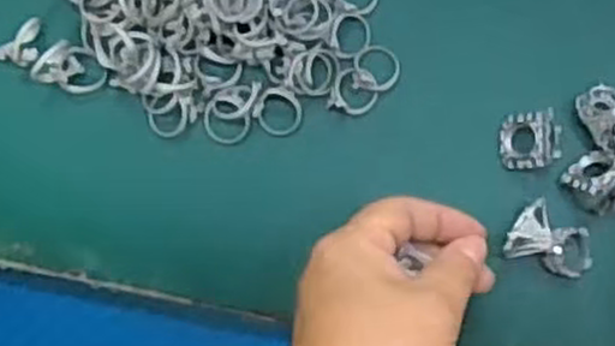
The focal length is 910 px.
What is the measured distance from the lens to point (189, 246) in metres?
0.437

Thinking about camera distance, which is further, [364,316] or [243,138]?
[243,138]

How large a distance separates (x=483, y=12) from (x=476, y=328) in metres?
0.162

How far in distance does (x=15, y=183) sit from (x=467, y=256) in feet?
0.707

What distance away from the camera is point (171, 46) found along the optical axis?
0.426 metres

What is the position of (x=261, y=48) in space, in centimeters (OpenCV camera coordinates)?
(-2.1, -5.7, 42.2)

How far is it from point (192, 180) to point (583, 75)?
207 mm

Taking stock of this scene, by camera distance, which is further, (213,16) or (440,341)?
(213,16)

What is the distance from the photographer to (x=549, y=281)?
417mm

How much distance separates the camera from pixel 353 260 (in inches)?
13.77

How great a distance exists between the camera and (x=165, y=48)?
42.5cm

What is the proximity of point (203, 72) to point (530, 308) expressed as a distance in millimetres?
187

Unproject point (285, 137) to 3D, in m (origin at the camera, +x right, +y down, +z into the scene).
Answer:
(-0.010, -0.017, 0.434)

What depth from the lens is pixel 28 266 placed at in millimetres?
445

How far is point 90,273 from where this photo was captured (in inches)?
17.31

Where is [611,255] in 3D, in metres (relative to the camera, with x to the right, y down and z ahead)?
(0.142, 0.039, 0.417)

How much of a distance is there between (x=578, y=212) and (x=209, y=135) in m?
0.176

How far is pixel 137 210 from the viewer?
1.436 feet

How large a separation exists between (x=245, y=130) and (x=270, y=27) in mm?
50

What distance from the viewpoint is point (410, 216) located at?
14.91 inches

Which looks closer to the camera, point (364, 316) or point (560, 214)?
point (364, 316)
